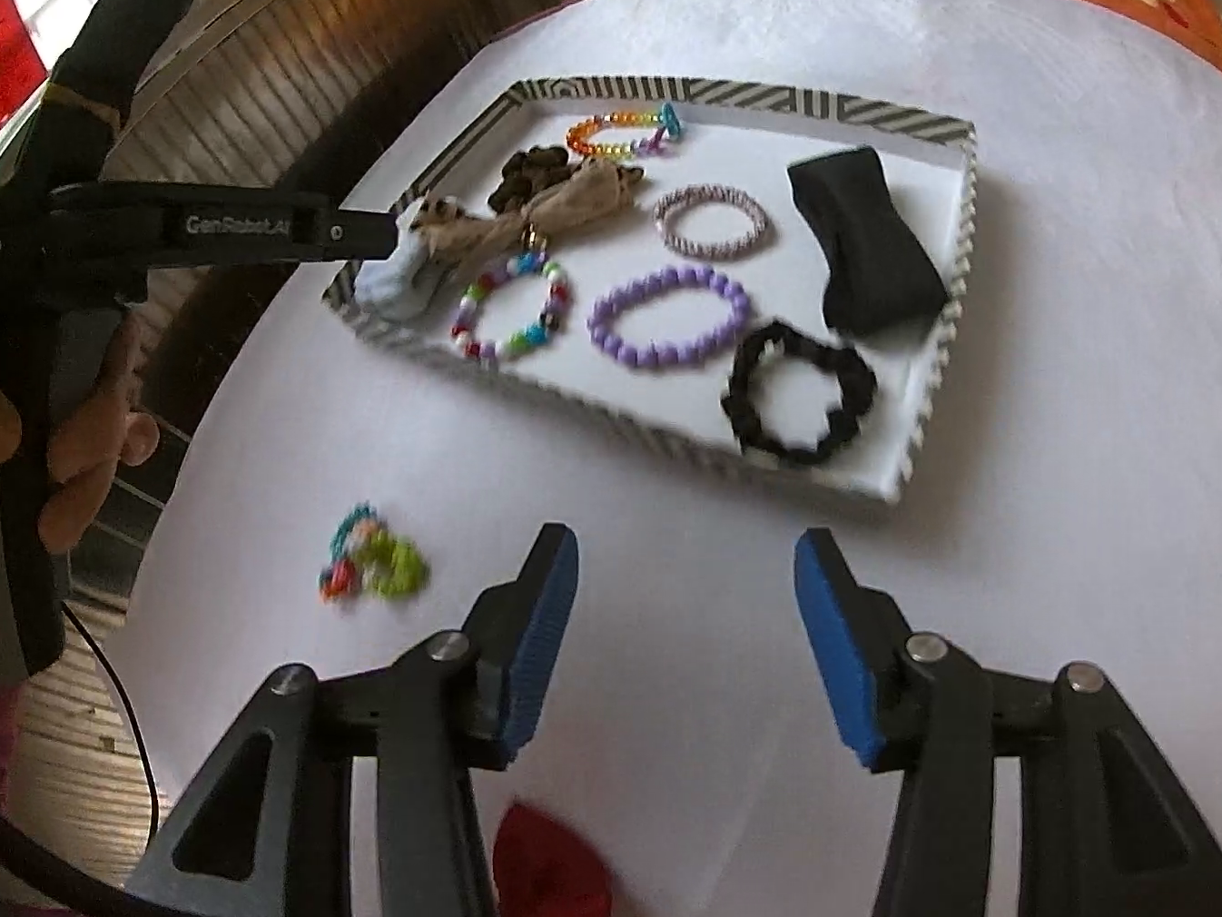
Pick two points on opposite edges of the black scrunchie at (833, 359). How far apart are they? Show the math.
Real span ≈ 5.6 cm
Edge pixels: (731, 375), (861, 418)
Span in pixels = √((861 − 731)² + (418 − 375)²) = 137 px
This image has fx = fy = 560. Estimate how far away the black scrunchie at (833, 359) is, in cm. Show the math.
Distance = focal length × real span ÷ span in pixels = 560 × 5.6 ÷ 137 = 22.9 cm
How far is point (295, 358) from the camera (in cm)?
31.8
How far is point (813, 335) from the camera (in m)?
0.24
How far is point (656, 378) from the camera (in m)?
0.25
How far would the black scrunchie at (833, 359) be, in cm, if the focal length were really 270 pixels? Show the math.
Distance = focal length × real span ÷ span in pixels = 270 × 5.6 ÷ 137 = 11.0 cm
